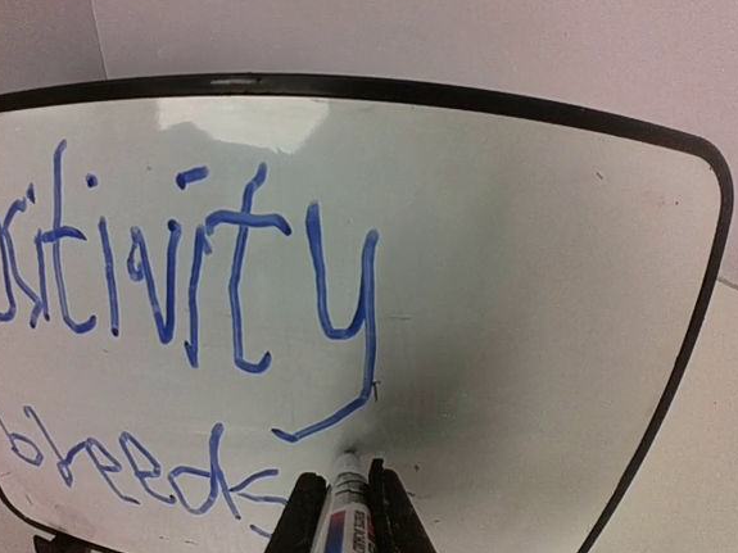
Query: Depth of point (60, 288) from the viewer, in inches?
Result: 4.9
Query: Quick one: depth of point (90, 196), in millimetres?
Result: 114
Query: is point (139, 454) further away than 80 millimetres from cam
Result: Yes
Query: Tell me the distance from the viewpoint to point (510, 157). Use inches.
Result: 4.3
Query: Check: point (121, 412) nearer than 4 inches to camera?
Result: No
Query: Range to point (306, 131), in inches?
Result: 4.3
